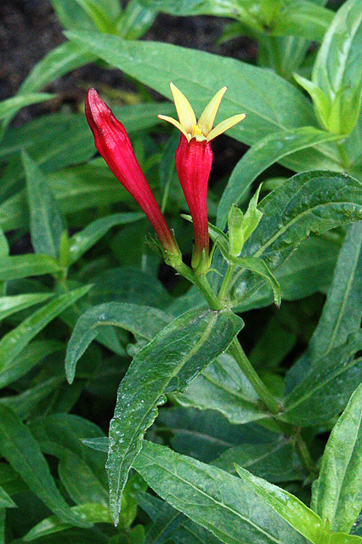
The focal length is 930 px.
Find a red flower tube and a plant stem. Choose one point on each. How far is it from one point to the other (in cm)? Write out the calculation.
Red flower tube: pixel (197, 163), depth ≈ 20.9 cm
Plant stem: pixel (253, 377), depth ≈ 24.7 cm
Gap in the image plane ≈ 5.5 cm
Depth gap = 24.7 - 20.9 = 3.8 cm
Total distance = √(gap in the image plane² + depth gap²) = √(5.5² + 3.8²) = 6.7 cm
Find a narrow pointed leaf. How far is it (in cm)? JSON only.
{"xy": [160, 380], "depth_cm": 21.6}
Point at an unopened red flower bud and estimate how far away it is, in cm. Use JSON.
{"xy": [126, 165], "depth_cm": 21.5}
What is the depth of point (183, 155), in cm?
20.9
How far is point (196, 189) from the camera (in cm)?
21.2
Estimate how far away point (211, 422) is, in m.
0.328
